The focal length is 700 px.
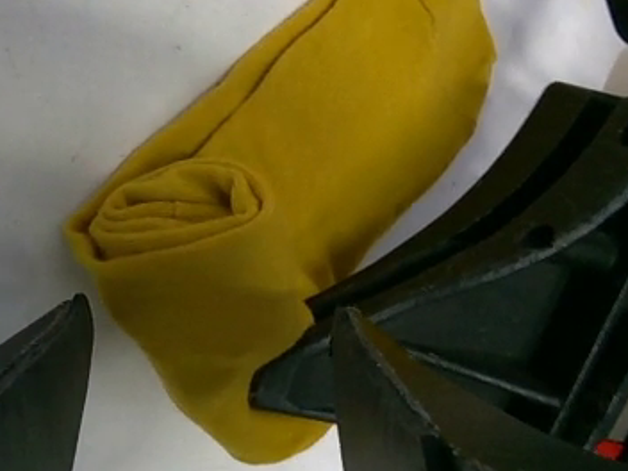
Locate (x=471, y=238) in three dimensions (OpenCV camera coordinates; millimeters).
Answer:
(42, 1, 194)

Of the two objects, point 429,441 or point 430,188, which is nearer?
point 429,441

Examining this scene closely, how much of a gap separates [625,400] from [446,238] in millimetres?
59

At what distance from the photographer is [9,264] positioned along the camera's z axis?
0.144m

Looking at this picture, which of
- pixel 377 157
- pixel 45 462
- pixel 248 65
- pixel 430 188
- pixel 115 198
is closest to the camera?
pixel 45 462

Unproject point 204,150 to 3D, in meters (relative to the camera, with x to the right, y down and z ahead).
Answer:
(-0.027, -0.021, 0.168)

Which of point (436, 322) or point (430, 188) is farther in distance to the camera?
point (430, 188)

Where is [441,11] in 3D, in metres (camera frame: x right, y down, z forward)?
(0.037, -0.067, 0.213)

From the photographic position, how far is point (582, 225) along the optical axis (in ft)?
0.562

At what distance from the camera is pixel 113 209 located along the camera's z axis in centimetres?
15.0

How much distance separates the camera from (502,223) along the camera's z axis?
0.639 feet

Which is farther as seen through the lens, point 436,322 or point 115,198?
point 436,322

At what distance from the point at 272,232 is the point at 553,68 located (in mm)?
184

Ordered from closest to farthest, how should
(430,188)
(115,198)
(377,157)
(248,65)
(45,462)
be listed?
(45,462), (115,198), (248,65), (377,157), (430,188)

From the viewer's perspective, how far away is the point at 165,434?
199 millimetres

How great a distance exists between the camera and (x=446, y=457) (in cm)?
7.4

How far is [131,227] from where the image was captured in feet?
0.486

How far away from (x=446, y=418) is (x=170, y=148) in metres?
0.100

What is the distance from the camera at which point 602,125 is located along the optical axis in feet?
0.606

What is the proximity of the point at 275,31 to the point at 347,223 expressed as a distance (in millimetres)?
67

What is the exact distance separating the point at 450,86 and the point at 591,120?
4.9 centimetres

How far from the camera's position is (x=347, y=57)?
0.192 meters

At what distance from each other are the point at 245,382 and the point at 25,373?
0.248 feet
